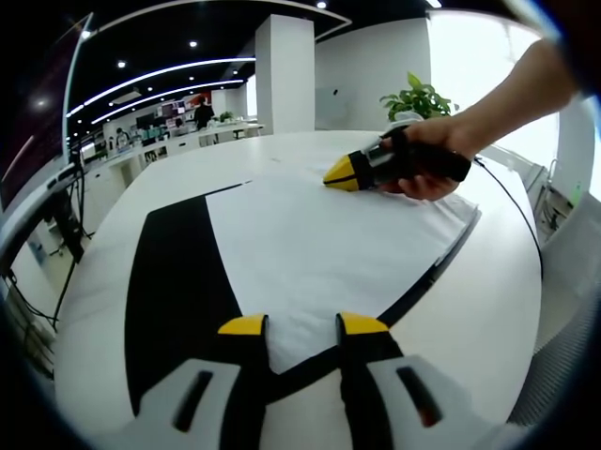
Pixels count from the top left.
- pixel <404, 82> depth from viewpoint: 191.6 centimetres
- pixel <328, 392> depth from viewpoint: 8.0 centimetres
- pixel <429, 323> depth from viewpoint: 10.9 centimetres
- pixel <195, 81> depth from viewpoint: 450.2 centimetres
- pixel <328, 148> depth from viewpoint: 61.2 centimetres
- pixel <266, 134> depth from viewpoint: 276.6 centimetres
